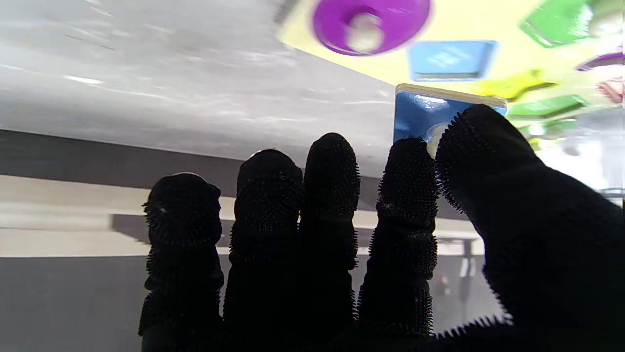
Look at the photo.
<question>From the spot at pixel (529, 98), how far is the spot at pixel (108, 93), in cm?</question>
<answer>Looks like 30.3 cm.</answer>
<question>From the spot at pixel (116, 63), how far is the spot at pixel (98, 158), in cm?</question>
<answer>Looks like 27.0 cm.</answer>
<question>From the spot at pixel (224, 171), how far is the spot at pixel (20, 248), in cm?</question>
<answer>Looks like 26.8 cm.</answer>
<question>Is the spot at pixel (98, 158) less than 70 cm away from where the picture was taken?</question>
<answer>Yep.</answer>
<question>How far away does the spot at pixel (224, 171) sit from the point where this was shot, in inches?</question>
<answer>Its depth is about 17.7 in.</answer>
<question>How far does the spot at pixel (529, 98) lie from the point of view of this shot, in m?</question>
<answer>I'd say 0.178 m.</answer>
